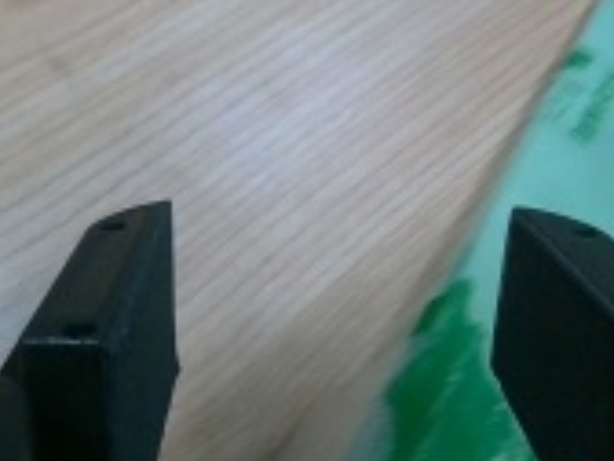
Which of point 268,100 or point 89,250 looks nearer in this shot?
point 89,250

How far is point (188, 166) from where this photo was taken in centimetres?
13.6

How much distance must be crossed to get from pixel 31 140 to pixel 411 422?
78 mm

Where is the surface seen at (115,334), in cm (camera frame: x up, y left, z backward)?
(-1.0, 1.8, -7.3)

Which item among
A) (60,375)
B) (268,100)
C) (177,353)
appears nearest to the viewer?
(60,375)

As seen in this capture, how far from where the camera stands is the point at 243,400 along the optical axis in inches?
4.76

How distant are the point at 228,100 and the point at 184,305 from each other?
0.040 metres

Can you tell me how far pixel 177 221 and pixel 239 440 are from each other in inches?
1.47

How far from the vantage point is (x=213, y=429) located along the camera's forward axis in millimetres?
118

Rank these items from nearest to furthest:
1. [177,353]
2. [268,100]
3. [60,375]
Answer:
[60,375]
[177,353]
[268,100]

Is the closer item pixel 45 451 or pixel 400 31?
pixel 45 451

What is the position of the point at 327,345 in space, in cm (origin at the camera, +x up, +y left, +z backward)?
(-1.8, -0.3, -12.7)

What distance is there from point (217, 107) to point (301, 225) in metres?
0.027

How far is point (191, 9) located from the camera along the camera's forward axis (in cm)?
15.0

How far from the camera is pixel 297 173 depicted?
0.456 feet

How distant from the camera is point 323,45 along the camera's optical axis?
0.152m

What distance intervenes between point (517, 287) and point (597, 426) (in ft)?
0.072

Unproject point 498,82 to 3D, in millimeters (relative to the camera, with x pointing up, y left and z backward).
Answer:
(28, -36, -154)

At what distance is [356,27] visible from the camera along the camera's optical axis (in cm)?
15.5

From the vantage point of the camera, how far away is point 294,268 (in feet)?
0.431

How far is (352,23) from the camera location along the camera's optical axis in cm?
15.5
